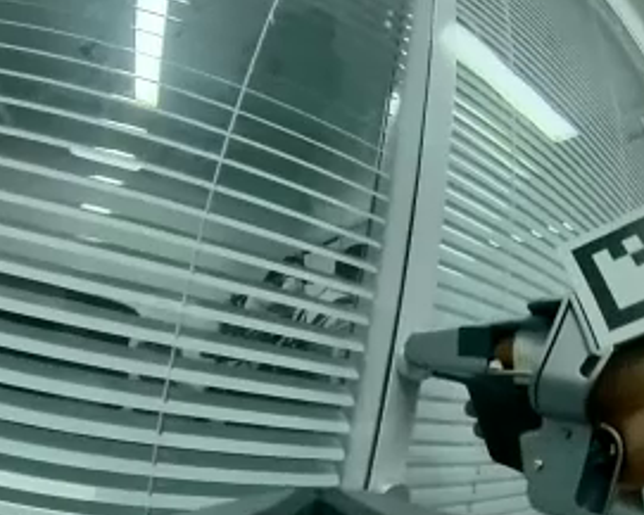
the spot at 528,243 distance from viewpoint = 41.0cm
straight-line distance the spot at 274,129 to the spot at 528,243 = 32.7cm
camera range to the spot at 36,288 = 19.2cm
